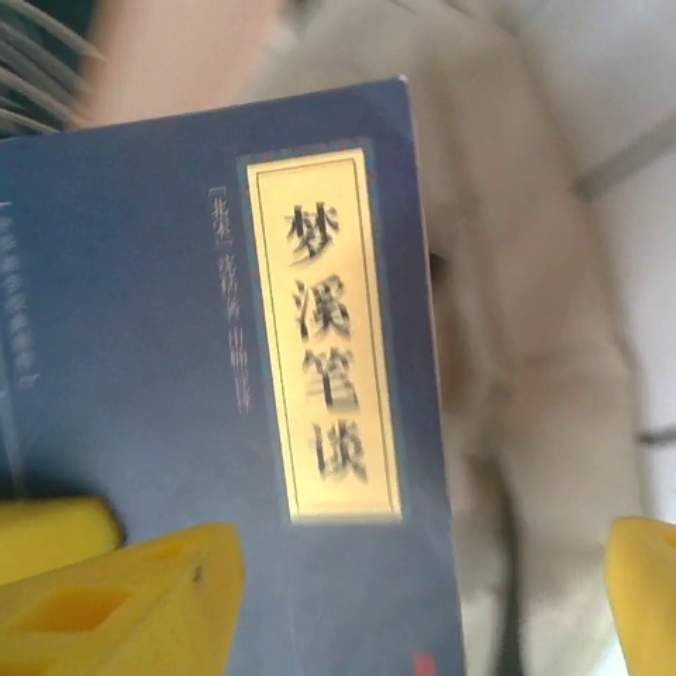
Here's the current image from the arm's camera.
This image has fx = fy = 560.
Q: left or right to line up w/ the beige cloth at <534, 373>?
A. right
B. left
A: A
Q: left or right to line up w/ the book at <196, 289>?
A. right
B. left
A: B
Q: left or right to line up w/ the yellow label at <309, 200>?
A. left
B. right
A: A
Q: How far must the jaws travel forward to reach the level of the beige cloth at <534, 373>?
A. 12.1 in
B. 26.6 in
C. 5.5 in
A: C
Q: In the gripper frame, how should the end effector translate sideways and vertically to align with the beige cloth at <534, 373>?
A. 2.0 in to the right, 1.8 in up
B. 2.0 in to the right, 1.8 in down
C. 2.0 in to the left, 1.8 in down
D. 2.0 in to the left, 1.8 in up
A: B
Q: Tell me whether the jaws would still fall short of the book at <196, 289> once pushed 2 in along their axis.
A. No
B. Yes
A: B
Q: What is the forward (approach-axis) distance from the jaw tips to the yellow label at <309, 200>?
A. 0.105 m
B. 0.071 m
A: B
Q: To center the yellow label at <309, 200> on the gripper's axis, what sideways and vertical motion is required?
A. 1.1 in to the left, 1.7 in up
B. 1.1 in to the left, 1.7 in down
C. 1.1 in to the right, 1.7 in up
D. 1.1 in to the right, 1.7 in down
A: A
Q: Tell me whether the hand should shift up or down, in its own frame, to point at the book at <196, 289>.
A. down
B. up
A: B
